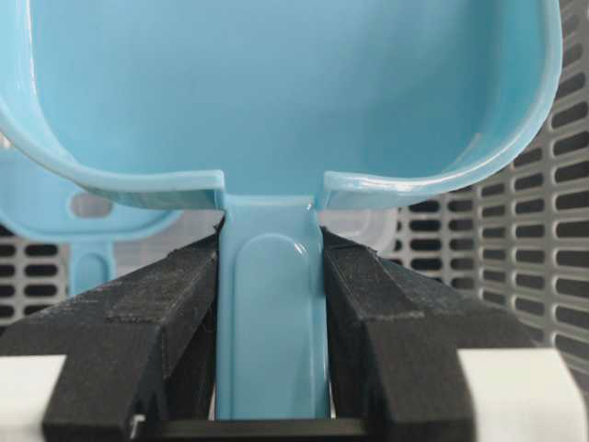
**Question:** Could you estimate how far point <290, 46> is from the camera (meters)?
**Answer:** 0.177m.

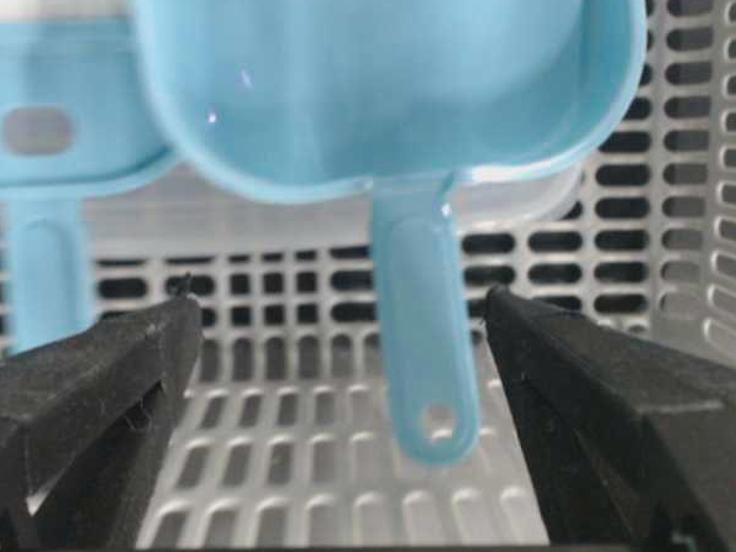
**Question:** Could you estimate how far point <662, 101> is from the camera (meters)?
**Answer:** 0.313m.

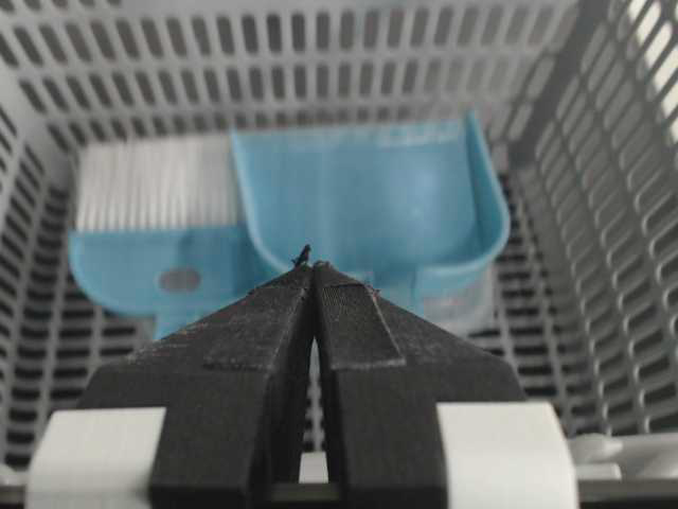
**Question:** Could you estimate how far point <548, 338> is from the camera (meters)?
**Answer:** 0.428m.

